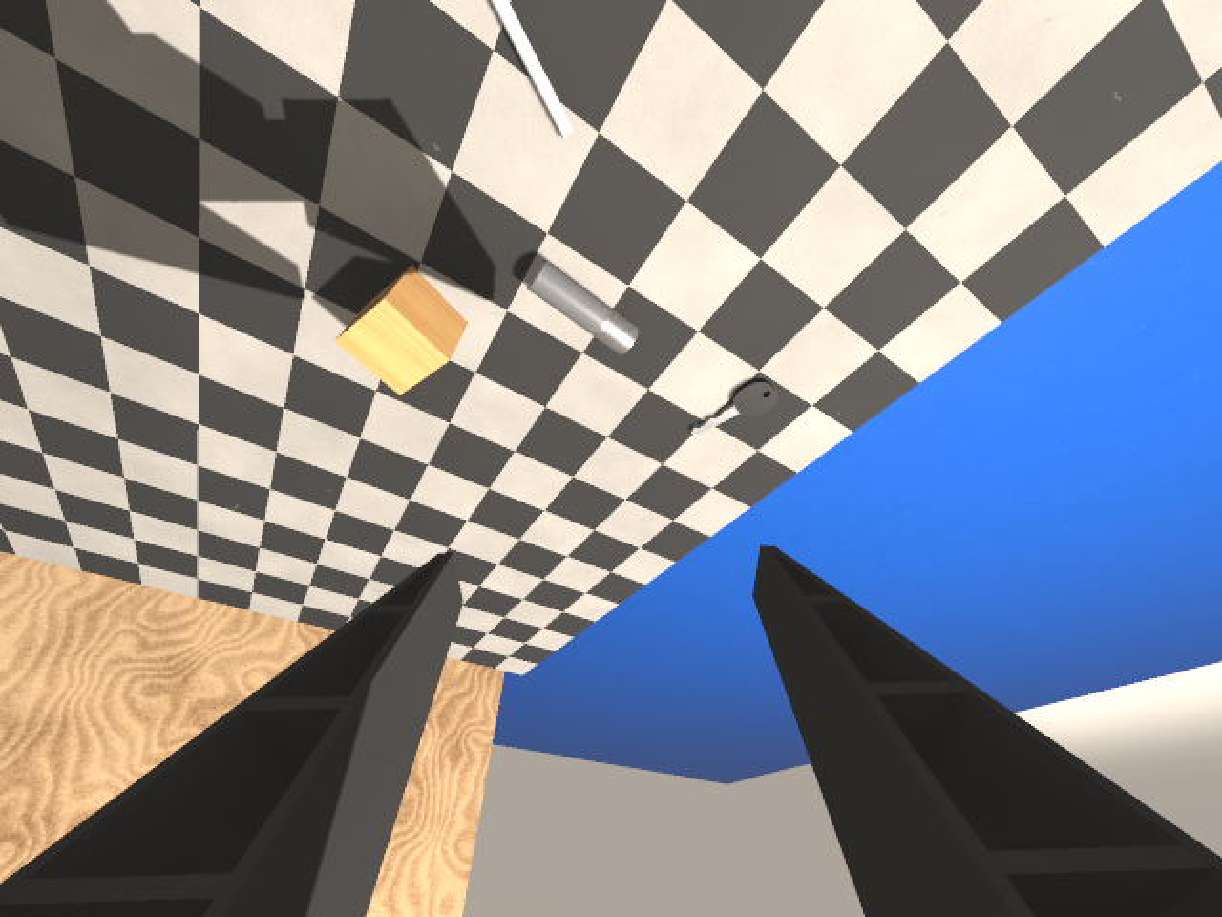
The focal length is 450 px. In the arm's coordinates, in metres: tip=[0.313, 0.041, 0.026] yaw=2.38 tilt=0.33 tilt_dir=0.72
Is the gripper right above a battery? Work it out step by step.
Battery: pixel (583, 306)
Spot straight below the gripper: (612, 333)
Error right in the image ≈ -0.012 m
Error up in the image ≈ 0.012 m
Image right, in the arm's axes = (cos(yaw), sin(yaw)) = (cos(2.38), sin(2.38)) = (-0.724, 0.690)
Image up, in the arm's axes = (-sin(yaw), cos(yaw)) = (-0.690, -0.724)
Move = error right * image right + error up * image up = -0.012 * (-0.724, 0.690) + 0.012 * (-0.690, -0.724) = (0.000, -0.017) m
Target = tip + move = (0.313, 0.041) + (0.000, -0.017) = (0.313, 0.024) m
Length of the move = sqrt(0.000^2 + (-0.017)^2) = 0.017 m
Lined up (within 0.02 m)? 0.017 < 0.02, so yes
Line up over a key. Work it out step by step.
Key: pixel (743, 404)
Spot straight below the gripper: (612, 333)
Error right in the image ≈ 0.068 m
Error up in the image ≈ -0.047 m
Image right, in the arm's axes = (cos(yaw), sin(yaw)) = (cos(2.38), sin(2.38)) = (-0.724, 0.690)
Image up, in the arm's axes = (-sin(yaw), cos(yaw)) = (-0.690, -0.724)
Move = error right * image right + error up * image up = 0.068 * (-0.724, 0.690) + (-0.047) * (-0.690, -0.724) = (-0.017, 0.081) m
Target = tip + move = (0.313, 0.041) + (-0.017, 0.081) = (0.296, 0.122) m
Length of the move = sqrt((-0.017)^2 + 0.081^2) = 0.083 m
Already lined up (within 0.02 m)? 0.083 >= 0.02, so no
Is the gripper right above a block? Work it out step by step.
Block: pixel (403, 333)
Spot straight below the gripper: (612, 333)
Error right in the image ≈ -0.082 m
Error up in the image ≈ 0.009 m
Image right, in the arm's axes = (cos(yaw), sin(yaw)) = (cos(2.38), sin(2.38)) = (-0.724, 0.690)
Image up, in the arm's axes = (-sin(yaw), cos(yaw)) = (-0.690, -0.724)
Move = error right * image right + error up * image up = -0.082 * (-0.724, 0.690) + 0.009 * (-0.690, -0.724) = (0.053, -0.063) m
Target = tip + move = (0.313, 0.041) + (0.053, -0.063) = (0.366, -0.022) m
Length of the move = sqrt(0.053^2 + (-0.063)^2) = 0.082 m
Lined up (within 0.02 m)? 0.082 >= 0.02, so no
